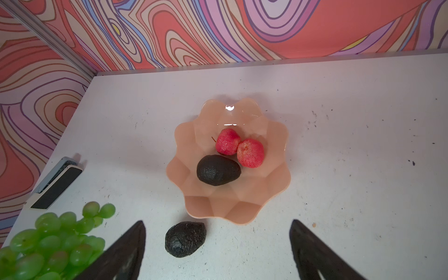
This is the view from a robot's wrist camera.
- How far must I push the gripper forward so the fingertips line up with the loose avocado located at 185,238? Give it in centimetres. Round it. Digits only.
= 12
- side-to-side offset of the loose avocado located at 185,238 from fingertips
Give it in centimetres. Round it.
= left 5
